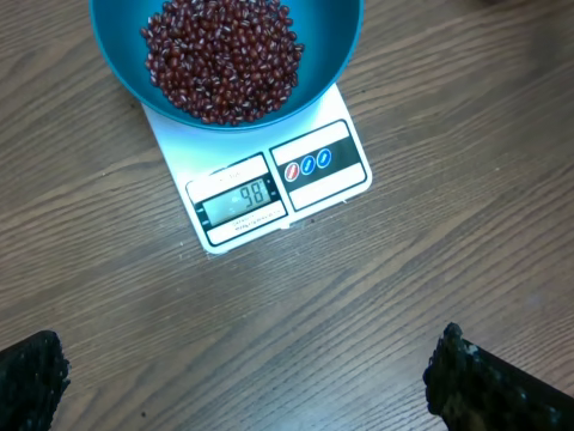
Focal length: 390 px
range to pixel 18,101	30.9 centimetres
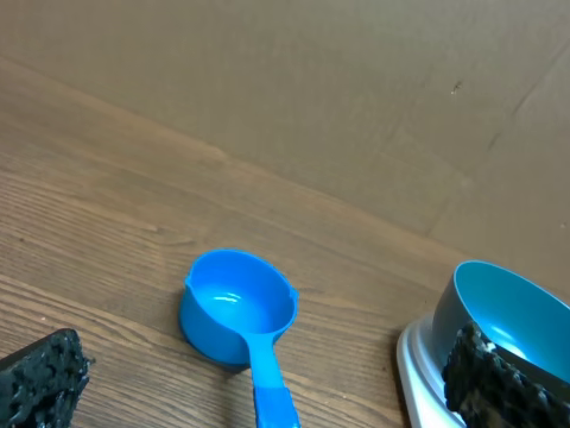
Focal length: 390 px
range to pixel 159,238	37.2 centimetres
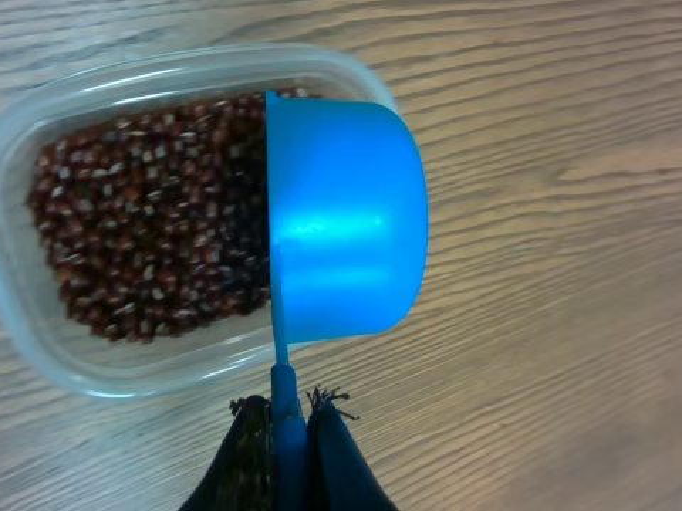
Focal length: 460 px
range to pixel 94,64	19.6 centimetres
